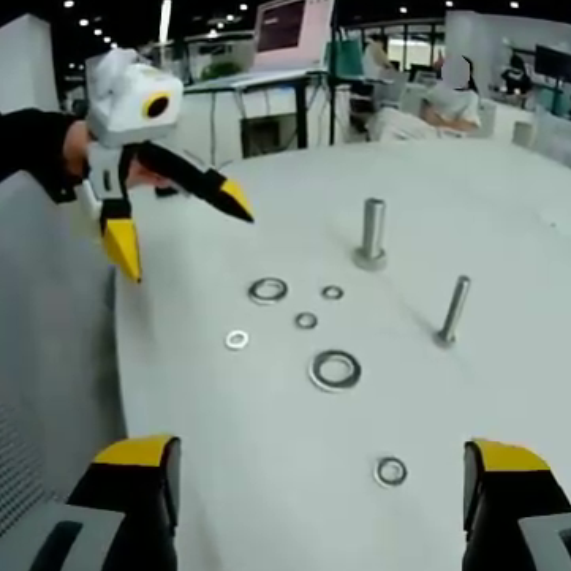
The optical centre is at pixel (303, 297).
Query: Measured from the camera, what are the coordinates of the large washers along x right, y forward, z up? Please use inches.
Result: [0.7, 9.0, -2.0]
